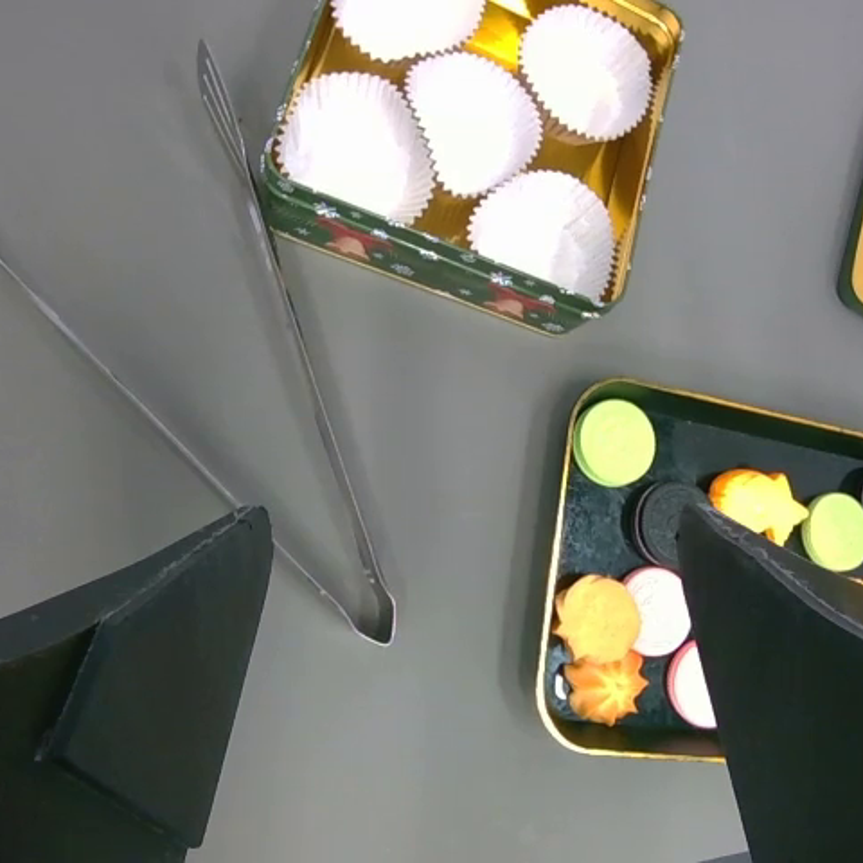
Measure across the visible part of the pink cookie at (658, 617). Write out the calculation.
Actual size ≈ 4.5 cm
Edges: (652, 566), (664, 655)
Size in the image = √((664 − 652)² + (655 − 566)²) = 90 px
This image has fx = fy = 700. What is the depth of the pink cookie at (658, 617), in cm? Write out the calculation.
Distance from the camera = focal length × actual size / size in the image = 700 × 4.5 / 90 = 35.0 cm
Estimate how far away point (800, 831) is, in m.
0.094
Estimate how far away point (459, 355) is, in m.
0.356
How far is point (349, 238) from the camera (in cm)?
31.8
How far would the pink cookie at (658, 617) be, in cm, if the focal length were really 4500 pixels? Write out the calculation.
Distance from the camera = focal length × actual size / size in the image = 4500 × 4.5 / 90 = 225.0 cm
